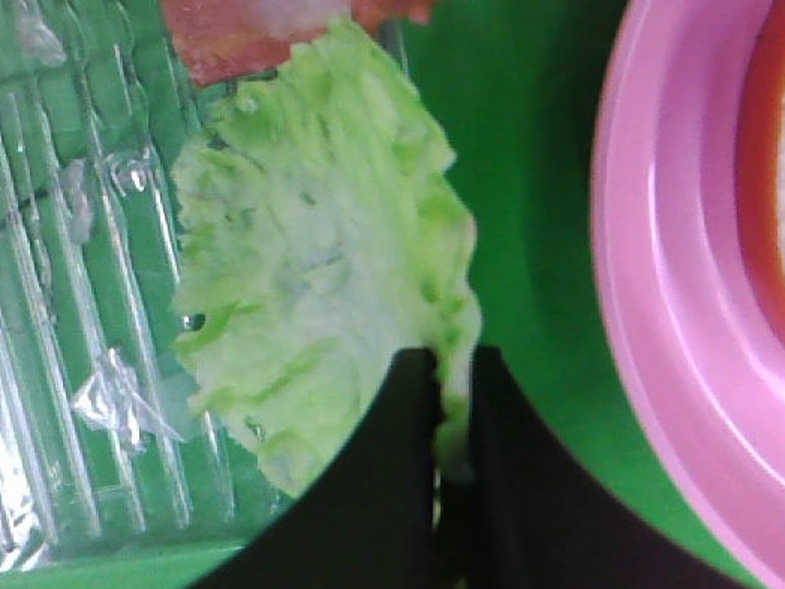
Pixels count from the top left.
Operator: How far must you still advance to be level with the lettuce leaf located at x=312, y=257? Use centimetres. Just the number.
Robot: 2.9
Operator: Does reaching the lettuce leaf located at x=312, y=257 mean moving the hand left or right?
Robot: left
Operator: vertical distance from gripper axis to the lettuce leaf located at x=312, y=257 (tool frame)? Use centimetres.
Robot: up 1.3
